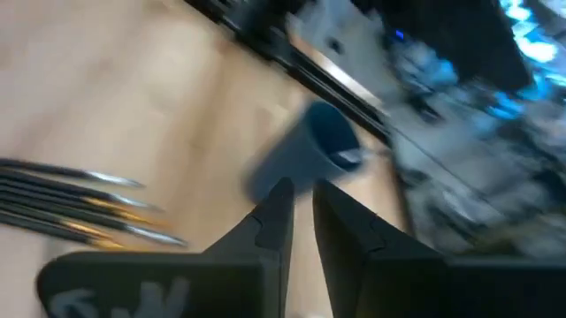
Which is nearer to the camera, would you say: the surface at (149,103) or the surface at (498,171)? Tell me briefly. The surface at (149,103) is closest.
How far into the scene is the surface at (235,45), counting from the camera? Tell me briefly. About 47.5cm from the camera.
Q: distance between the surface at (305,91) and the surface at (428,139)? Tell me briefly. Roughly 360.5cm in a straight line.
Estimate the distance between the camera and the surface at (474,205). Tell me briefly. Roughly 291.5cm.
